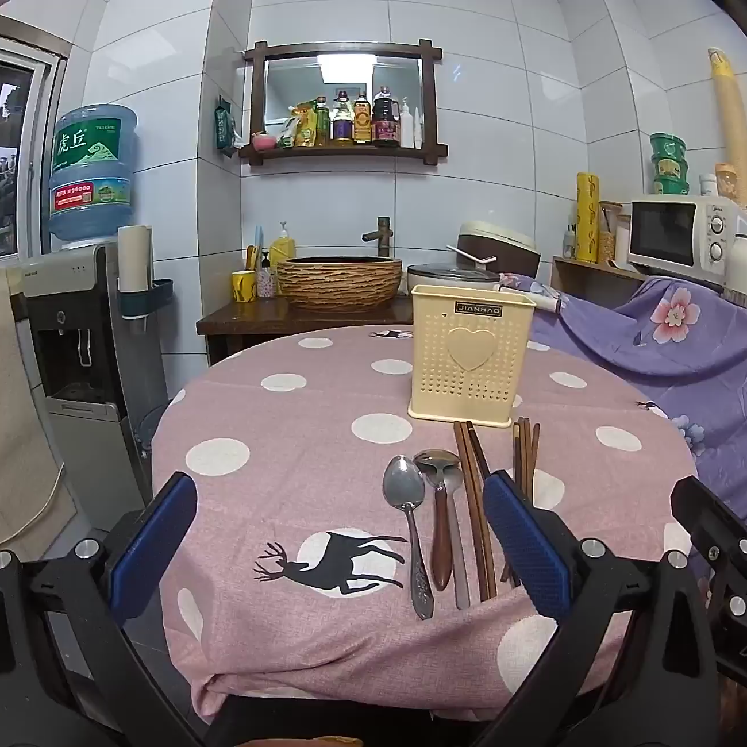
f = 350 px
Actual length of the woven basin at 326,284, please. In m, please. It's about 0.346 meters long.
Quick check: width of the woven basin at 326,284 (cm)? Looks like 14.9 centimeters.
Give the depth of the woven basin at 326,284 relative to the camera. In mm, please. The woven basin at 326,284 sits about 918 millimeters away.
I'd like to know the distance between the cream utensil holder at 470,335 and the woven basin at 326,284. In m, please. Best guess: 0.605 meters.
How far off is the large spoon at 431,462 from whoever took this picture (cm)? I'd say 32.2 centimeters.
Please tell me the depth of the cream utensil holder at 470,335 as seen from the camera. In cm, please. Roughly 37.1 centimeters from the viewpoint.
